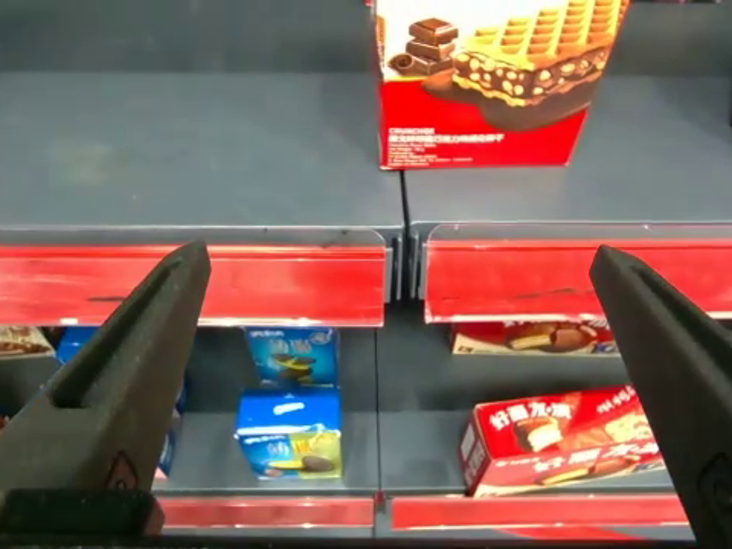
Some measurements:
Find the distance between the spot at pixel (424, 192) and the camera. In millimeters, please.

About 238mm

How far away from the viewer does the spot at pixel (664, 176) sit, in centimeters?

About 24.6cm

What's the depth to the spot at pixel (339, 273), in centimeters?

About 22.9cm

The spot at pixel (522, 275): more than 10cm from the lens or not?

Yes

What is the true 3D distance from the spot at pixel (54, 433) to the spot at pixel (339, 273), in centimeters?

About 16.3cm

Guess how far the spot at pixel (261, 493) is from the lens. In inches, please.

About 21.7in

